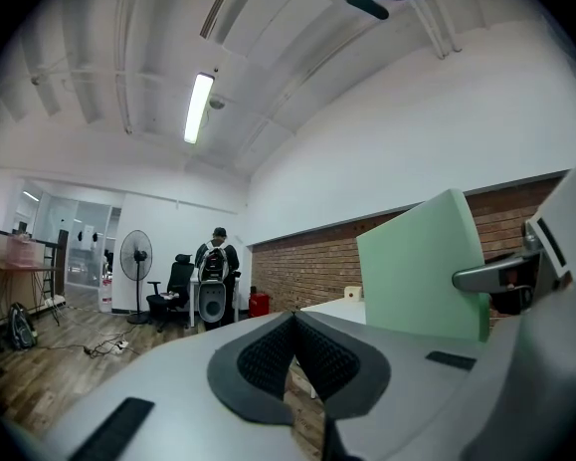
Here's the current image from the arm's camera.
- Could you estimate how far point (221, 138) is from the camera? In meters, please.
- about 2.33 m
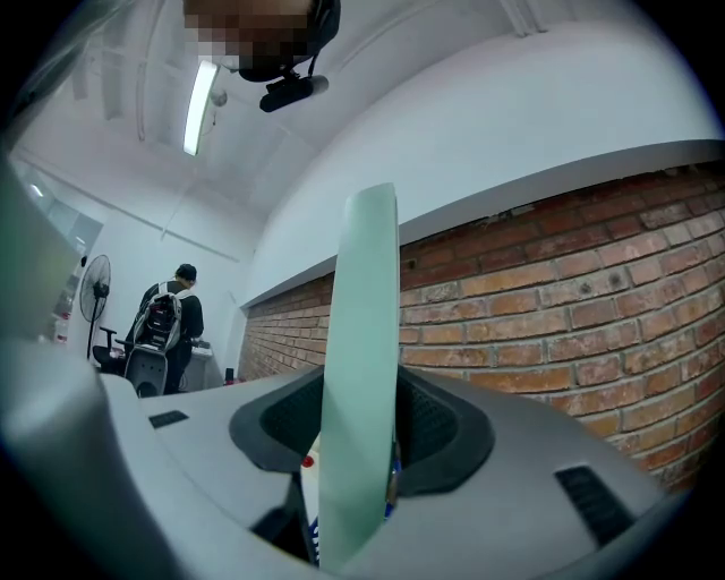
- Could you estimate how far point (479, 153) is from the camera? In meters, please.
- about 0.32 m
